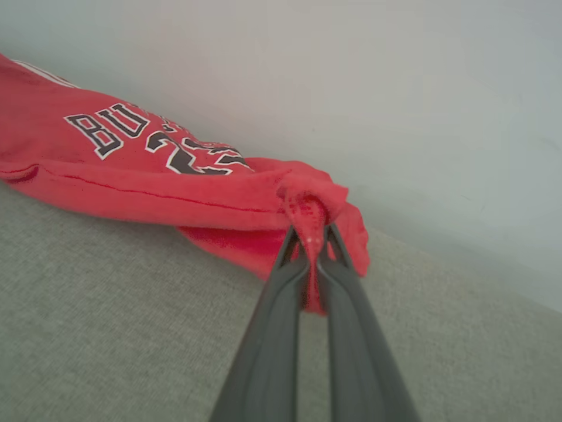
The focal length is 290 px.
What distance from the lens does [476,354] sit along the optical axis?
185mm

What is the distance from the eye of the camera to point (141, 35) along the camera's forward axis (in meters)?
0.362

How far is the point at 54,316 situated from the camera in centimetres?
15.5

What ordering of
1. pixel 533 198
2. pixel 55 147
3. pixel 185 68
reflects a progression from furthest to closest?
pixel 185 68
pixel 533 198
pixel 55 147

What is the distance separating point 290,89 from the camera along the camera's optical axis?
1.076 ft

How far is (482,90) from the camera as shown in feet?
0.810

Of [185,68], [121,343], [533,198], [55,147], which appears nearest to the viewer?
[121,343]

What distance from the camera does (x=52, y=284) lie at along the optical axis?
16.6 cm

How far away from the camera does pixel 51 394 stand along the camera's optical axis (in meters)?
0.133

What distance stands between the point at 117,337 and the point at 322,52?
0.959 ft

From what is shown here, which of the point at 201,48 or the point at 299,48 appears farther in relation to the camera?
the point at 201,48

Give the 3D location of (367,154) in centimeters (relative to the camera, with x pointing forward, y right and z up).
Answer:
(33.9, 10.5, 6.9)

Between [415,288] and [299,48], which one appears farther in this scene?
[299,48]

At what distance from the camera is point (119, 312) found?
162mm

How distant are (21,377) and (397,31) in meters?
0.346

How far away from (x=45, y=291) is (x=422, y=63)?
33.0 cm

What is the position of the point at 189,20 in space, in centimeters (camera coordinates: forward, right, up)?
(32.3, -10.1, 21.3)

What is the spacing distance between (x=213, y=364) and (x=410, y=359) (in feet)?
0.393

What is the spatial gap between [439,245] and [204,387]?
1.163 feet

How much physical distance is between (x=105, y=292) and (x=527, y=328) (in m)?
0.309

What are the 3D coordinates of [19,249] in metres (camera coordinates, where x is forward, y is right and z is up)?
(0.176, -0.152, -0.023)

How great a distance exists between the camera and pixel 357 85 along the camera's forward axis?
29.4 cm

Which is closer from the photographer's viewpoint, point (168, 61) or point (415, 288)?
point (415, 288)
